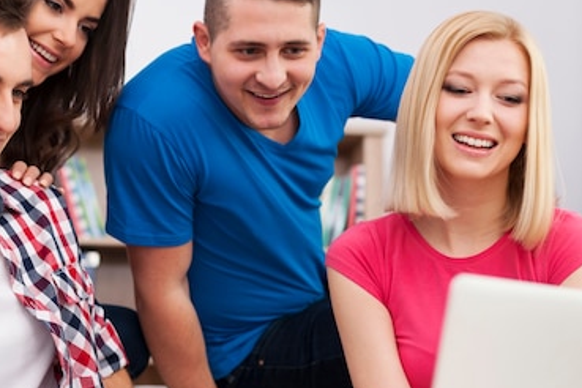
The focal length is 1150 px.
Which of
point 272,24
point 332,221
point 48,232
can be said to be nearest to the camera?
point 48,232

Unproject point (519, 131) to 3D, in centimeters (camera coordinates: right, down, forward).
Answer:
(33, -9, 164)

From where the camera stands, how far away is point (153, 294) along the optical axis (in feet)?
6.78

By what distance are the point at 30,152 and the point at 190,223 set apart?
305mm

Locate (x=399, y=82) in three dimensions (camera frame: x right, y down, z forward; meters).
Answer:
(0.23, -0.23, 2.40)

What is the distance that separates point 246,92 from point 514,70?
588 millimetres

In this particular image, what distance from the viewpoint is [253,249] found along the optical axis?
84.8 inches

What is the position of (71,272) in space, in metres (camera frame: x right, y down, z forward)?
(-0.31, 0.11, 1.66)

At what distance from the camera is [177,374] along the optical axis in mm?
2063

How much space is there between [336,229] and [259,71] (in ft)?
4.75

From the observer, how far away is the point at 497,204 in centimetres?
171

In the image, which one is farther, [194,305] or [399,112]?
[194,305]

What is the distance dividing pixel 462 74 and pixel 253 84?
0.51 meters

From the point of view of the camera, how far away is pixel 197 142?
2063mm

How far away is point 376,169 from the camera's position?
341 cm

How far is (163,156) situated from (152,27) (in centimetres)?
173

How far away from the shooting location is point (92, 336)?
1.63 m

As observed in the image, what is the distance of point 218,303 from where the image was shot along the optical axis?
2.16 metres

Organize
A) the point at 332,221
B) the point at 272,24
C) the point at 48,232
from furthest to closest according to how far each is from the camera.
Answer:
1. the point at 332,221
2. the point at 272,24
3. the point at 48,232

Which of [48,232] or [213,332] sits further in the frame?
[213,332]

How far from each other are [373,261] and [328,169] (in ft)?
2.10

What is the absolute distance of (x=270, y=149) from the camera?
2.14 metres
